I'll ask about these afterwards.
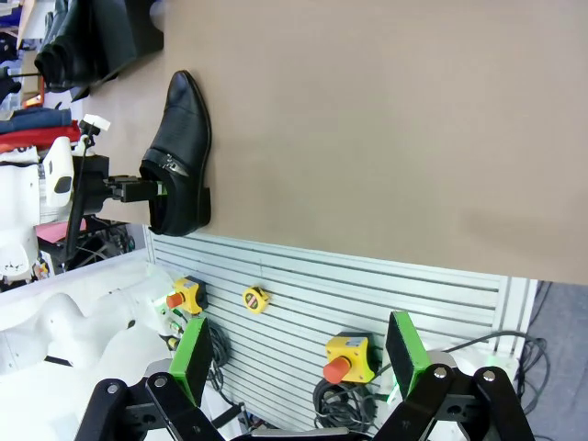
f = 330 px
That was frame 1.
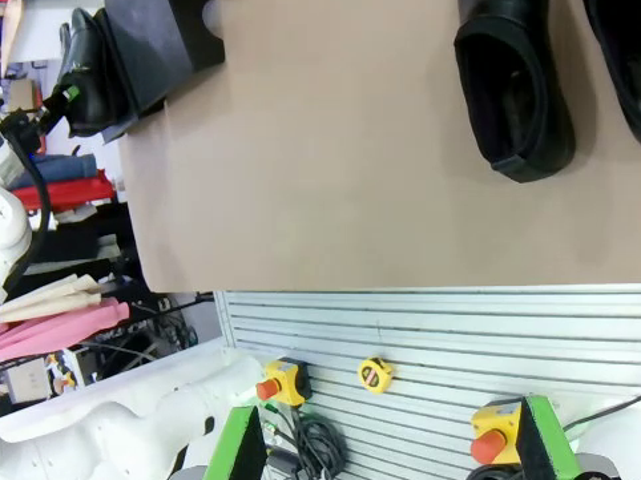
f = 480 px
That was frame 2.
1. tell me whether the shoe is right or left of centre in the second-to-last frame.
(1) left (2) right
1
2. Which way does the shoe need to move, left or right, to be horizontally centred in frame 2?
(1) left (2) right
1
